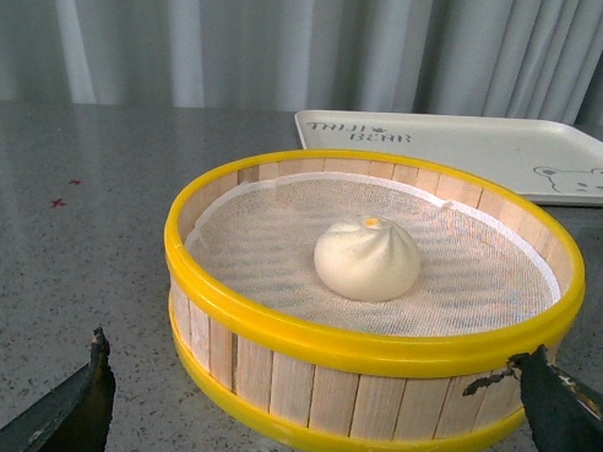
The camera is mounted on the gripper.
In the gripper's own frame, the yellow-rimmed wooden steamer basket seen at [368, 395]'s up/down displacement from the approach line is 65 millimeters down.
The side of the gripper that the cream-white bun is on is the right.
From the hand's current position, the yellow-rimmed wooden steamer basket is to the right.
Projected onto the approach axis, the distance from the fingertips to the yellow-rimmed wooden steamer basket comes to 61 millimeters.
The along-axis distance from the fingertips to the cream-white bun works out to 145 millimeters.
